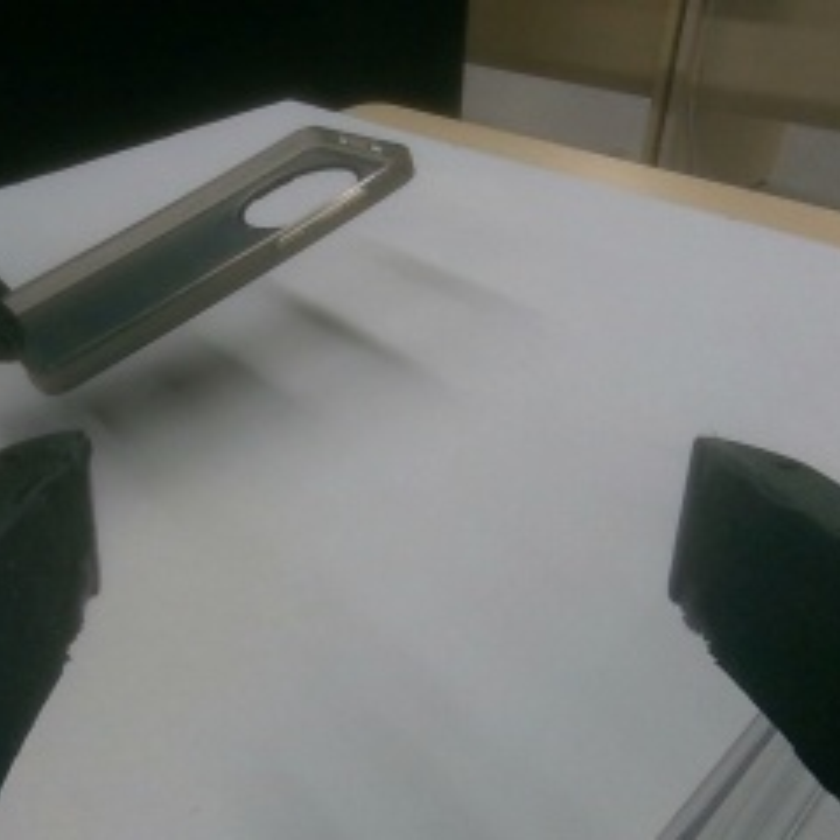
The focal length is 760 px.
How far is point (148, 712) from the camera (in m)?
0.203
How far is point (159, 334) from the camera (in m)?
0.272
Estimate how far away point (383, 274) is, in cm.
39.2
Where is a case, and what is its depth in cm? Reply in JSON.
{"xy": [187, 264], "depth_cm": 29.0}
